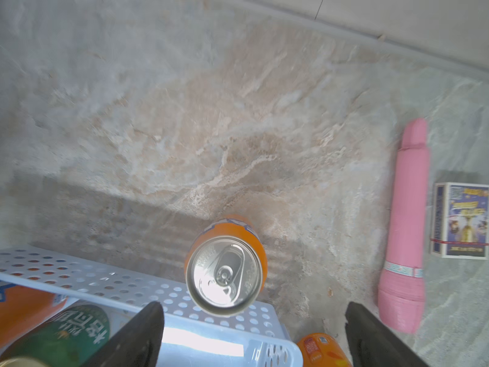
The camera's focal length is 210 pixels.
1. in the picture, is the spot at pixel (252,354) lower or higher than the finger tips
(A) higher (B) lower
B
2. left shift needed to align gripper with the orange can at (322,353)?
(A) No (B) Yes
A
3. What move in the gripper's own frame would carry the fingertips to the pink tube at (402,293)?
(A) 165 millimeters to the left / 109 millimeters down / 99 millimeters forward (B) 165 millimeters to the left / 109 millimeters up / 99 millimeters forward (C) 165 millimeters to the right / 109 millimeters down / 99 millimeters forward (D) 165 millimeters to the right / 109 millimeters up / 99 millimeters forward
C
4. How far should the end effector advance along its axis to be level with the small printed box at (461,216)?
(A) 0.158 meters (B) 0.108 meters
A
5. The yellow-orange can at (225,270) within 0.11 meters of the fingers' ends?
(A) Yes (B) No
A
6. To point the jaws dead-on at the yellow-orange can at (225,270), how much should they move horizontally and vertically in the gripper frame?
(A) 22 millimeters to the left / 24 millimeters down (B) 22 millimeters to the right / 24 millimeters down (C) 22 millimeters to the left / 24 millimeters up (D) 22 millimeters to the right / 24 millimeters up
A
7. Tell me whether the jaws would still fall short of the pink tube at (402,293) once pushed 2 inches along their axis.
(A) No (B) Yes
B
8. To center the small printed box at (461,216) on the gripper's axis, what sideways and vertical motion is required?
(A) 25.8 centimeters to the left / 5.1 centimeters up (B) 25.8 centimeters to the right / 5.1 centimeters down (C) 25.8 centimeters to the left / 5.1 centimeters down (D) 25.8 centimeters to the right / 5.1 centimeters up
B
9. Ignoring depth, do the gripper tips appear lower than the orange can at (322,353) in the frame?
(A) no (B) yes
A
